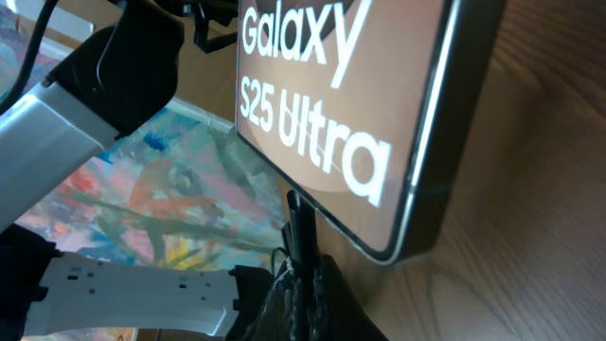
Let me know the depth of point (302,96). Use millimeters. 62 mm
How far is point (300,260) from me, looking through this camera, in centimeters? 8.9 cm
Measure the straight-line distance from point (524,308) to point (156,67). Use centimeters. 36.2 cm
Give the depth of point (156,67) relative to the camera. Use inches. 7.6 in
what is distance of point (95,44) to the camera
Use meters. 0.180 m
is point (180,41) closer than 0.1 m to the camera No
